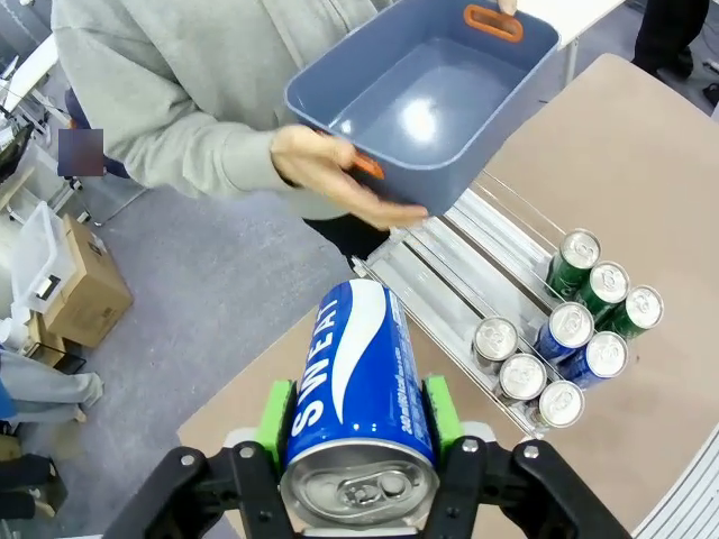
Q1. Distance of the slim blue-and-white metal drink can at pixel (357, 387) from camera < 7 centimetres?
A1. No.

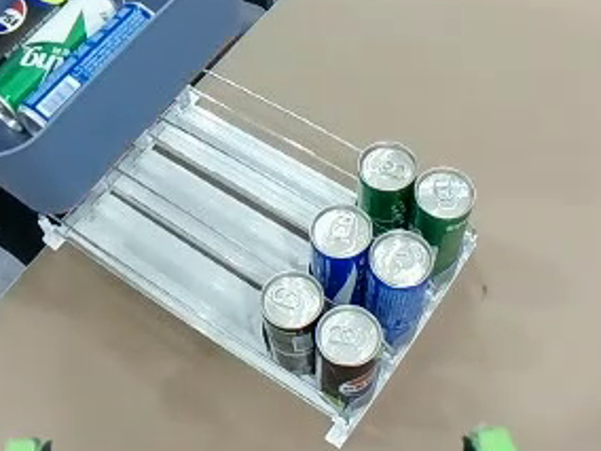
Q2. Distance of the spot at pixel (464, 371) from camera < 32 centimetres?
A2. No.

